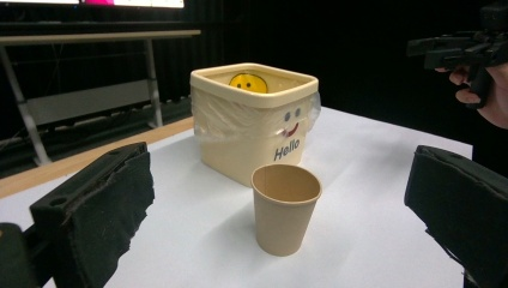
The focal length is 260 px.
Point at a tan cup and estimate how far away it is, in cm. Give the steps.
Position in the image: (286, 186)
Edge pixels: (286, 165), (286, 255)
Apparent span = 255 - 165 = 90 px
Physical span ≈ 9.9 cm
Depth = focal length * physical span / apparent span = 260 * 9.9 / 90 = 28.6 cm
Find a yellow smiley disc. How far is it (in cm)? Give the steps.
Position in the image: (249, 82)
Edge pixels: (233, 78), (267, 86)
Apparent span = sqrt((267 - 233)^2 + (86 - 78)^2) = 35 px
Physical span ≈ 6.5 cm
Depth = focal length * physical span / apparent span = 260 * 6.5 / 35 = 48.3 cm
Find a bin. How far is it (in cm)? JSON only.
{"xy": [256, 103], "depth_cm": 32.6}
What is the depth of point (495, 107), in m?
0.415
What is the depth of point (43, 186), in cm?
37.8
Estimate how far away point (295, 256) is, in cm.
28.8
